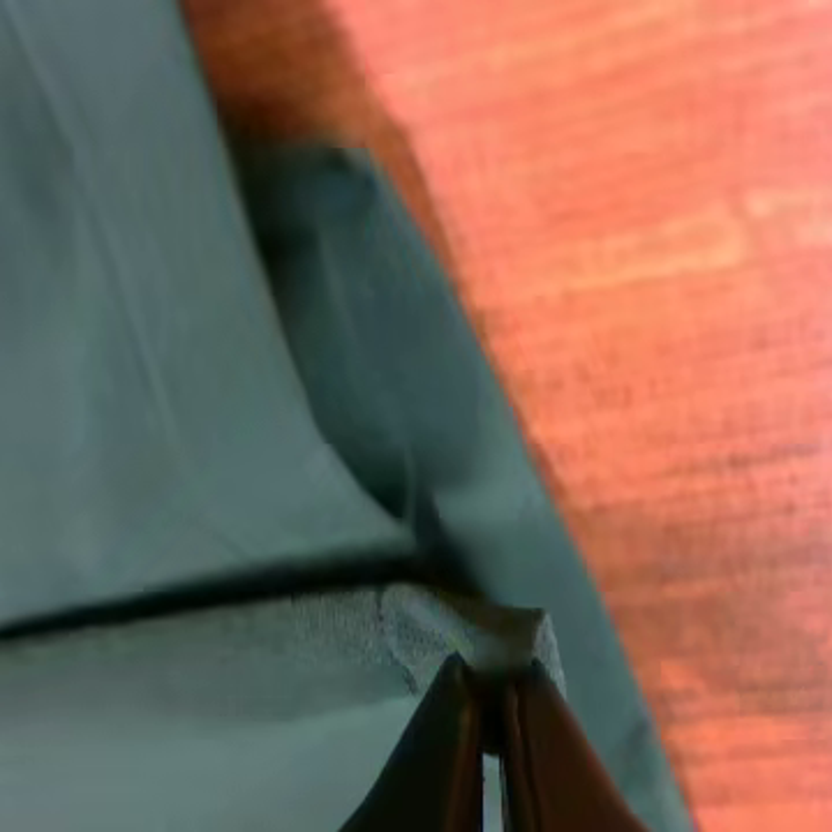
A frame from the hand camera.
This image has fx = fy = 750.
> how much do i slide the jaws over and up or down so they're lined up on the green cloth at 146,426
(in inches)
left 2.0 inches; up 1.0 inches
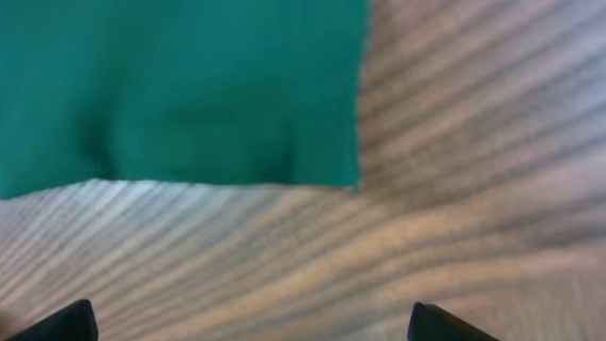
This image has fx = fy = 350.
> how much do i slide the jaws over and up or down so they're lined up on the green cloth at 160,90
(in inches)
left 1.5 inches; up 2.0 inches
